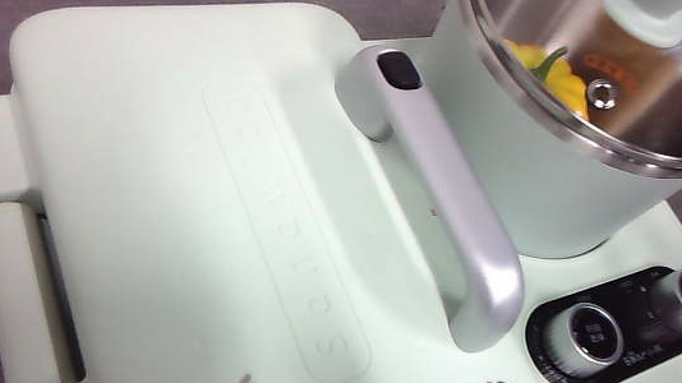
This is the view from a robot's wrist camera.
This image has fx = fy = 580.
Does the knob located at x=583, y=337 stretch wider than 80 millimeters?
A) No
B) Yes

A)

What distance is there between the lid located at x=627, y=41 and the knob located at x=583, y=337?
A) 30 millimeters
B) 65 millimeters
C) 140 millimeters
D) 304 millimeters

C)

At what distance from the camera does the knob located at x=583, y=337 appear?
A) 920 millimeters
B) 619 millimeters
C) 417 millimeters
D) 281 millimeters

D)

